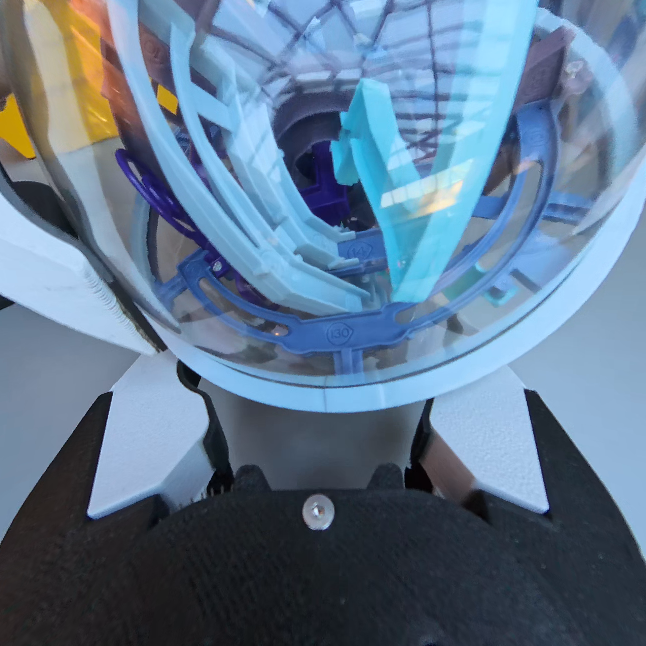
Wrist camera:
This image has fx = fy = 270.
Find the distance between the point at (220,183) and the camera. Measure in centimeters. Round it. Close to 6 cm.
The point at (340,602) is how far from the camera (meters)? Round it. It's 0.04 m away.
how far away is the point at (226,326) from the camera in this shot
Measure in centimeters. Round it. I'd estimate 8 cm.
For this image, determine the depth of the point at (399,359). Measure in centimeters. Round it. Roughly 7 cm from the viewpoint.
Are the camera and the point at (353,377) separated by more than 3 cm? yes
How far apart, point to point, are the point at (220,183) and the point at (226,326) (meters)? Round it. They're about 0.04 m apart.
